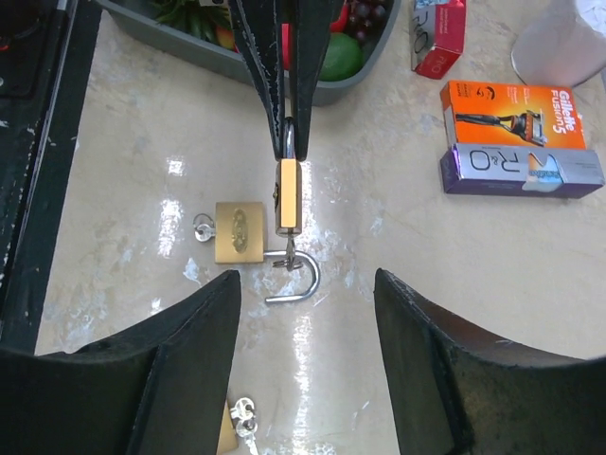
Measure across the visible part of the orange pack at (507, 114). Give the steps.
Physical span ≈ 18.3 cm
Opposite edges: (444, 113), (579, 116)
Span in pixels = √((579 − 444)² + (116 − 113)²) = 135 px
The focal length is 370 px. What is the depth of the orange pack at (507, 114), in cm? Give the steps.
Distance = focal length × physical span ÷ span in pixels = 370 × 18.3 ÷ 135 = 50.2 cm
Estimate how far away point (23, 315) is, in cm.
36.4
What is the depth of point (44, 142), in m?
0.41
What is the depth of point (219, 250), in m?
0.39
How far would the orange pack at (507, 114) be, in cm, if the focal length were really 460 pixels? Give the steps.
Distance = focal length × physical span ÷ span in pixels = 460 × 18.3 ÷ 135 = 62.4 cm
